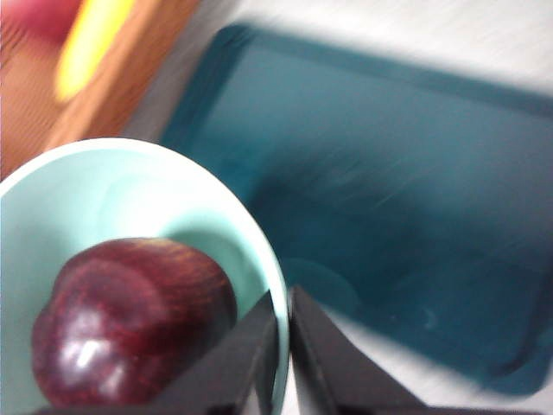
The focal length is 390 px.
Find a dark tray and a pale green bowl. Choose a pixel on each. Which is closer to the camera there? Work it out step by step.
Dark tray: at (394, 181), depth ~ 23.1 cm
Pale green bowl: at (89, 192), depth ~ 14.8 cm
Comparison: 14.8 < 23.1
Closer to the camera: pale green bowl
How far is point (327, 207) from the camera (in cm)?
23.8
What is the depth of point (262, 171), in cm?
25.6
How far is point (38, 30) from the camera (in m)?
0.279
